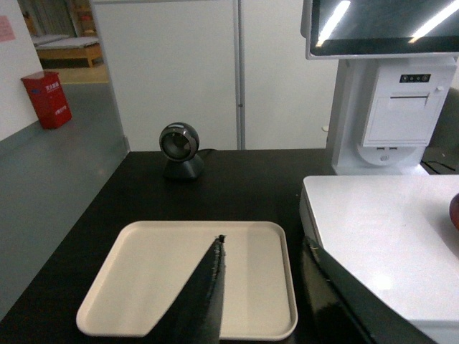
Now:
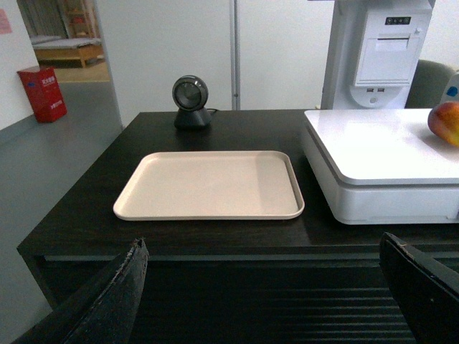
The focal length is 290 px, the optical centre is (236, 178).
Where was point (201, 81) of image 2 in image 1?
[189, 129]
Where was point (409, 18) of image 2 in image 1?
[428, 75]
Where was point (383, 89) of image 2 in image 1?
[396, 148]
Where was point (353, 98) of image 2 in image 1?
[360, 156]
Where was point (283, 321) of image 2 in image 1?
out of view
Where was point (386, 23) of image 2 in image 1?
[401, 81]
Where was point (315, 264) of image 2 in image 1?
out of view
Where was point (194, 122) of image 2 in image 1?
[184, 174]
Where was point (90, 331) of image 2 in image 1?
on the gripper
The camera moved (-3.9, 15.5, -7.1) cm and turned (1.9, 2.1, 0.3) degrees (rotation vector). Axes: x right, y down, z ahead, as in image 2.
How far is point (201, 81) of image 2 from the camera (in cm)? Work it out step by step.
Same point in image 1: (189, 129)
Lens distortion: small
Corrected for the turn = (189, 129) rotated by (-1.9, -2.1, -0.3) degrees = (178, 139)
Disparity in y = 139 − 81 = 58 px
Pixels from centre = 139 − 178 = -39 px
Depth = (focal length × move down − pixels from centre × move ahead) / disparity = (290 × 15.5 − (-39) × (-7.1)) / 58 = (4495 − 276.9) / 58 = 4218.1 / 58 = 72.7 cm
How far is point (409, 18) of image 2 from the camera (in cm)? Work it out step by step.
Same point in image 1: (428, 75)
Lens distortion: small
Corrected for the turn = (428, 75) rotated by (-1.9, -2.1, -0.3) degrees = (411, 87)
Disparity in y = 87 − 18 = 69 px
Pixels from centre = 87 − 178 = -91 px
Depth = (focal length × move down − pixels from centre × move ahead) / disparity = (290 × 15.5 − (-91) × (-7.1)) / 69 = (4495 − 646.1) / 69 = 3848.9 / 69 = 55.8 cm
